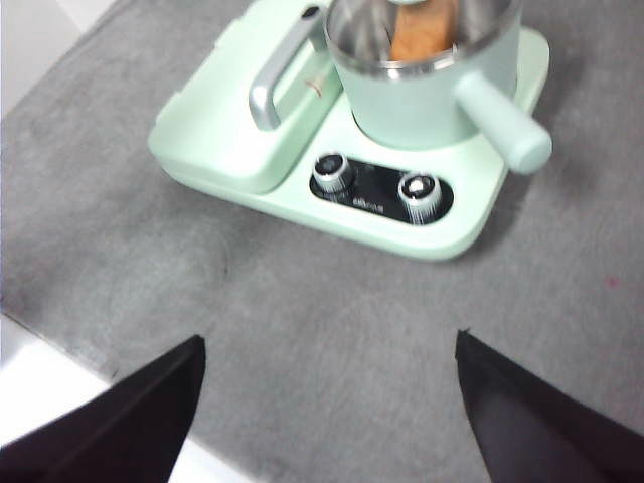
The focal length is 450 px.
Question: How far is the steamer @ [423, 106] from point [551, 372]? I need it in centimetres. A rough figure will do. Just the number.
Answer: 22

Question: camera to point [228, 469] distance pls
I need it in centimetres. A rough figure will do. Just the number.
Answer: 37

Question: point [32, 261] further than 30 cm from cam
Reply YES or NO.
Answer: YES

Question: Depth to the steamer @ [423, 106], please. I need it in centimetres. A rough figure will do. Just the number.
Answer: 36

